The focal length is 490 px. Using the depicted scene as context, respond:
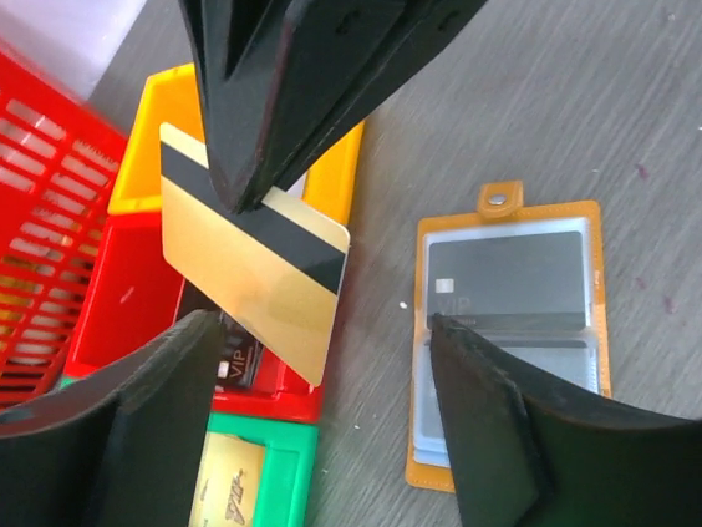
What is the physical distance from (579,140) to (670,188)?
5.5cm

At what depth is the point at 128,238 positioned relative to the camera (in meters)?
0.357

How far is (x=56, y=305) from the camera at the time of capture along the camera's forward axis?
413 mm

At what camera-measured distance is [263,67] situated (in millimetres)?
100

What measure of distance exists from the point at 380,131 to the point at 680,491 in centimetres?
32.7

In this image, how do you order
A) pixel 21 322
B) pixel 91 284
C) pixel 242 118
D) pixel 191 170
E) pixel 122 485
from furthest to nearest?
1. pixel 21 322
2. pixel 91 284
3. pixel 191 170
4. pixel 242 118
5. pixel 122 485

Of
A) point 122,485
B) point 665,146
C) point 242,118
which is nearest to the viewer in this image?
point 122,485

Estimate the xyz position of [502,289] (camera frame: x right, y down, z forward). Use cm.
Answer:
(8.4, 1.5, 27.4)

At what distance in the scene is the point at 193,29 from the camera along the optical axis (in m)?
0.110

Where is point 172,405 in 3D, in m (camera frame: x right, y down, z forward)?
(-0.038, 0.030, 0.102)

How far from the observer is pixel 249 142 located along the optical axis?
11.1cm

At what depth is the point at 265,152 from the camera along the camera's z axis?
10.7 cm

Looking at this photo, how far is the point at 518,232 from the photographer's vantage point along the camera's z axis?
28.0 cm

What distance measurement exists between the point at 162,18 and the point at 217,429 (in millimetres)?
492

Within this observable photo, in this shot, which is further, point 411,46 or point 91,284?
point 91,284

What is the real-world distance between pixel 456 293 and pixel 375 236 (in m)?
0.073

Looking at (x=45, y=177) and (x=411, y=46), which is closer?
(x=411, y=46)

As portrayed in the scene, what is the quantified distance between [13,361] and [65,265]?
10.2 centimetres

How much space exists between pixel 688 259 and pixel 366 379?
0.601ft

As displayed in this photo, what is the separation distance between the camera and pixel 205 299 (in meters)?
0.385

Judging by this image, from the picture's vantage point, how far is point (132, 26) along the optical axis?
0.579 m

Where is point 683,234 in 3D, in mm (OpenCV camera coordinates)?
(165, -14, 246)

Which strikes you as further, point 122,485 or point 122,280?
point 122,280
